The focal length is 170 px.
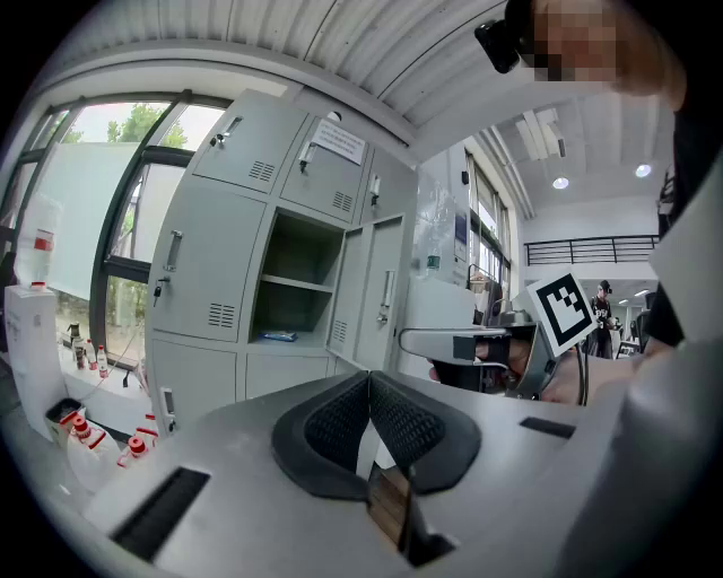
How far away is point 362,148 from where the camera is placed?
0.608m

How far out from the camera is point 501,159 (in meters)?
3.280

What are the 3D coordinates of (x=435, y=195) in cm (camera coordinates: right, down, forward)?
(42.2, -54.9, 89.5)

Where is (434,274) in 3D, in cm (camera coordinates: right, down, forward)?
(35.6, -6.8, 82.8)

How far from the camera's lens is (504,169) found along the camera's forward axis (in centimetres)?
347.6

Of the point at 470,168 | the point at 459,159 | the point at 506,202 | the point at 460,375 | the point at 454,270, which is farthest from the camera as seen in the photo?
the point at 506,202

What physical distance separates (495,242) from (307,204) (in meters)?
4.657

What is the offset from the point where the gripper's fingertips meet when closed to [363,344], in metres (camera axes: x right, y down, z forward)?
(-0.010, 0.099, 0.336)

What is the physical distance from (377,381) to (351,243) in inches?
20.45

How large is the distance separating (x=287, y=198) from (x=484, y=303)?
8.100 feet

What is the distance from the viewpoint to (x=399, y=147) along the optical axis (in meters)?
1.366

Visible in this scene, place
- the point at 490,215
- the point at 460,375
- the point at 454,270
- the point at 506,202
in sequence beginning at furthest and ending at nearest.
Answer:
the point at 506,202, the point at 490,215, the point at 454,270, the point at 460,375

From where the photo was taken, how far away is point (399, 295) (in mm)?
393

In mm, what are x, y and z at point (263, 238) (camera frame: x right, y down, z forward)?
(-289, -143, 440)

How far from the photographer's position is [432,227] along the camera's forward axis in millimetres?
867

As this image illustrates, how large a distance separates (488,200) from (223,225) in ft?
17.886

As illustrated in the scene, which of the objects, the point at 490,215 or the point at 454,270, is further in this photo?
the point at 490,215

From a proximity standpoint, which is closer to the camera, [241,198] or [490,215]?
[241,198]

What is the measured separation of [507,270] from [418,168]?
5.615m

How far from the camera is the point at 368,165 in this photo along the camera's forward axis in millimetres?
631

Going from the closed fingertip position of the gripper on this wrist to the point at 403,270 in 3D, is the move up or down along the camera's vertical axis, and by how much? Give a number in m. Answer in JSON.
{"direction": "up", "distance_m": 0.096}

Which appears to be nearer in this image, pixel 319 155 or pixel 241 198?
pixel 241 198

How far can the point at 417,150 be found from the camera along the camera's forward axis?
143.1 cm

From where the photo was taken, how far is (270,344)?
46.3 cm

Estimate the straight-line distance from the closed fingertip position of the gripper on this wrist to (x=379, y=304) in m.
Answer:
0.324

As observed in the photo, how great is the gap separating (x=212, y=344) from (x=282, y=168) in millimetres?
570

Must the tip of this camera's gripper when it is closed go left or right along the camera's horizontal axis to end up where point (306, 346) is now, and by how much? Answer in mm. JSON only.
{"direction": "left", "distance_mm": 199}
